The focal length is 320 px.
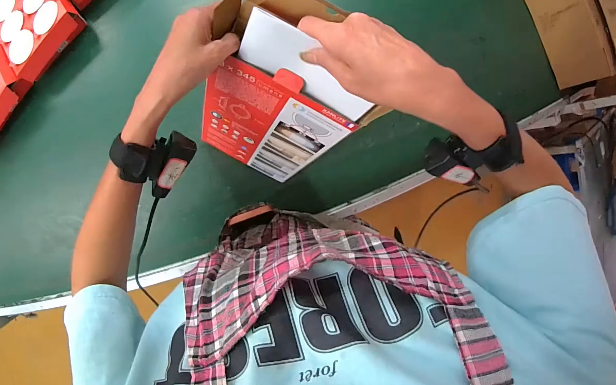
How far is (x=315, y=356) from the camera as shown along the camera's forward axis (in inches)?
7.70

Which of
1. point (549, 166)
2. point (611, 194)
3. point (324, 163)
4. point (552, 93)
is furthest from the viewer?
point (611, 194)

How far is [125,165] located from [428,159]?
28.2 centimetres

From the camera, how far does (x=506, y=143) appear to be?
23.6 centimetres

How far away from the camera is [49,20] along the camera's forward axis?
1.291 ft

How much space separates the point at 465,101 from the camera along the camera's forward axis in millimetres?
222

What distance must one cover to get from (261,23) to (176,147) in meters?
0.149

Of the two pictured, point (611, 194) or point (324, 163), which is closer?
point (324, 163)

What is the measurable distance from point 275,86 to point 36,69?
572 mm

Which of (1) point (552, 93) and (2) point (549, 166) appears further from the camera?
(1) point (552, 93)

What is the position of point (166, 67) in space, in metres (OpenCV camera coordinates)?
(-0.128, -0.107, 0.248)

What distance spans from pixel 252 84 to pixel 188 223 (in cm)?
39.9

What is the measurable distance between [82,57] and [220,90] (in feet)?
1.409

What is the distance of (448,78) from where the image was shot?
0.219 m

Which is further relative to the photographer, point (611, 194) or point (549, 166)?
point (611, 194)

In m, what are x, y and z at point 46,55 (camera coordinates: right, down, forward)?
(-0.553, -0.251, 0.444)

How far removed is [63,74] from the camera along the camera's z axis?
1.630 ft

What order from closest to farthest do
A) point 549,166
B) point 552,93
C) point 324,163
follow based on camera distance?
point 549,166 < point 324,163 < point 552,93

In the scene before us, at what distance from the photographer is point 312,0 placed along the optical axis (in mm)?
274

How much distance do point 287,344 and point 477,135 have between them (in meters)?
0.214

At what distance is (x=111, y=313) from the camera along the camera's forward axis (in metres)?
0.234

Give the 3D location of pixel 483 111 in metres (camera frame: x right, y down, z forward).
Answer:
(0.146, -0.062, 0.228)

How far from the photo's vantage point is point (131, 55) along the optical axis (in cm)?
55.2
